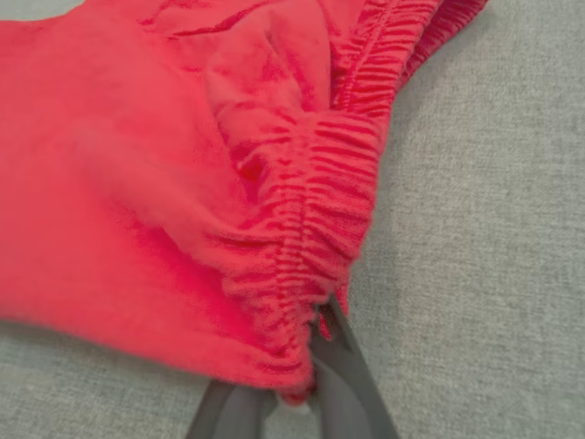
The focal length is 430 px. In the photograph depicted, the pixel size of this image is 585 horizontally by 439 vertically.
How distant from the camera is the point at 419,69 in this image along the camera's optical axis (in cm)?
17.0

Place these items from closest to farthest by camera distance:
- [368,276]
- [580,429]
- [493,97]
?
[580,429] < [368,276] < [493,97]

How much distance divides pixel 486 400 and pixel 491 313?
0.074 feet

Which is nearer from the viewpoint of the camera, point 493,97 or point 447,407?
point 447,407

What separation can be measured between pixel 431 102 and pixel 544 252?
0.067 meters

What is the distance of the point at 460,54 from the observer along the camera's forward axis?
0.170 metres

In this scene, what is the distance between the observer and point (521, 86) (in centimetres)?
15.5

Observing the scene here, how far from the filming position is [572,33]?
0.167 m

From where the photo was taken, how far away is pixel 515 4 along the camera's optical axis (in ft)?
0.605

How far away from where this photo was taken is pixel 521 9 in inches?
7.17

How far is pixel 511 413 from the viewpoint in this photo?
0.326ft

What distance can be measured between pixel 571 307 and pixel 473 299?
0.077 ft

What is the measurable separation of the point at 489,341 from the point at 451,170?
5.6cm

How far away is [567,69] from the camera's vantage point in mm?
156

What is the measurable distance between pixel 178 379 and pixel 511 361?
0.090m

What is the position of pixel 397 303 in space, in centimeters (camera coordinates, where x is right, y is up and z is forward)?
(2.9, -2.3, 11.8)

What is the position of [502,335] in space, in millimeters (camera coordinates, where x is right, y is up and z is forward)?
(53, -30, 109)

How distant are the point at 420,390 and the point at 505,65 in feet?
0.405

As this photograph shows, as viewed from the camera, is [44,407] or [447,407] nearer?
[447,407]

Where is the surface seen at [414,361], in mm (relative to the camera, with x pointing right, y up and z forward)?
(31, -37, 110)

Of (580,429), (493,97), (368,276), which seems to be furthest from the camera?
(493,97)

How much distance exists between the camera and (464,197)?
13.3cm
